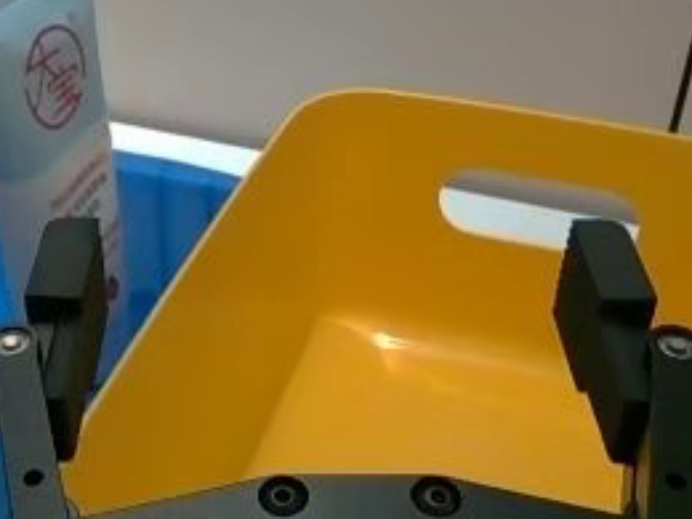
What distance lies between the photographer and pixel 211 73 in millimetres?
582

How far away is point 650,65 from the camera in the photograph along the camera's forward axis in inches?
19.89

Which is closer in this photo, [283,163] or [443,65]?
[283,163]

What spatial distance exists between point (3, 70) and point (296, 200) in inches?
5.38

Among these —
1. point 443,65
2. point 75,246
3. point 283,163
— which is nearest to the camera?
point 75,246

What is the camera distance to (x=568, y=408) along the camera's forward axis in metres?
0.462

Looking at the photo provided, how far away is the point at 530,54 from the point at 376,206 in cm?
12.5

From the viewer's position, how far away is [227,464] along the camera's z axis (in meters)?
0.389

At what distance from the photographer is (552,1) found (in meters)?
0.501

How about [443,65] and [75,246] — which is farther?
[443,65]

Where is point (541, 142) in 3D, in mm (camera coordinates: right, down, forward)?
(76, -46, 416)

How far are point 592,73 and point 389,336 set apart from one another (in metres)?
0.163

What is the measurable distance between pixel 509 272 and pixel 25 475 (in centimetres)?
33.9

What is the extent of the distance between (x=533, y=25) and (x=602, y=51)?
0.115 ft

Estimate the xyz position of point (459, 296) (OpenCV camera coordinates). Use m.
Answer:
(0.050, 0.016, 0.473)

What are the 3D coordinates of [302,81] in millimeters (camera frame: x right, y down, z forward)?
(-24, -97, 565)

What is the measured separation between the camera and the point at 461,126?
424mm

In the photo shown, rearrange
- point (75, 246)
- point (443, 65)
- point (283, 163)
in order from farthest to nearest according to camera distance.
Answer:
point (443, 65) > point (283, 163) > point (75, 246)

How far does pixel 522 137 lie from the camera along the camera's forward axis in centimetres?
41.7

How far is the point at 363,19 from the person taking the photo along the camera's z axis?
21.08 inches

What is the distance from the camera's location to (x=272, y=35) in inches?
21.95

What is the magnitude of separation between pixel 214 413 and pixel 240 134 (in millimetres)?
257
